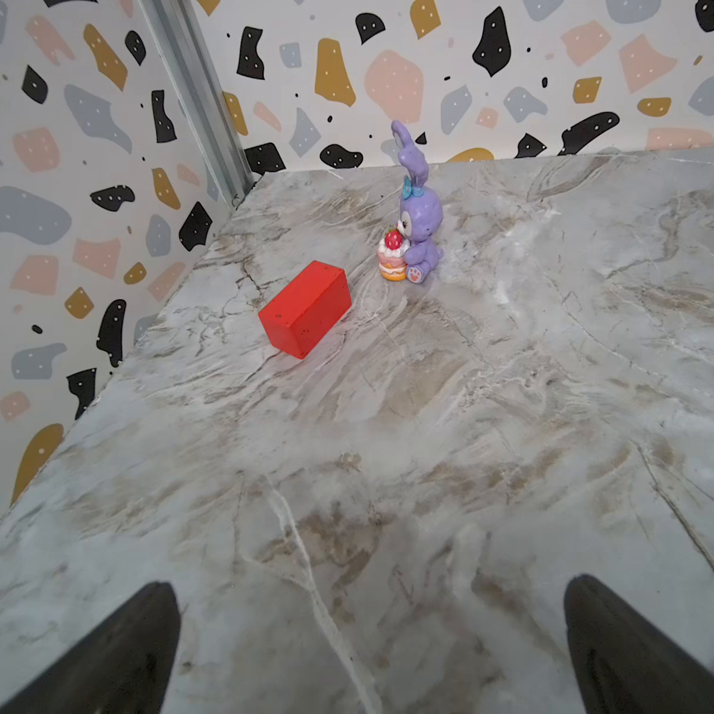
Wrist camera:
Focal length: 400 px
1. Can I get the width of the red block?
around 37 millimeters
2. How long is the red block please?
around 64 millimeters
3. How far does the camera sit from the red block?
around 248 millimeters
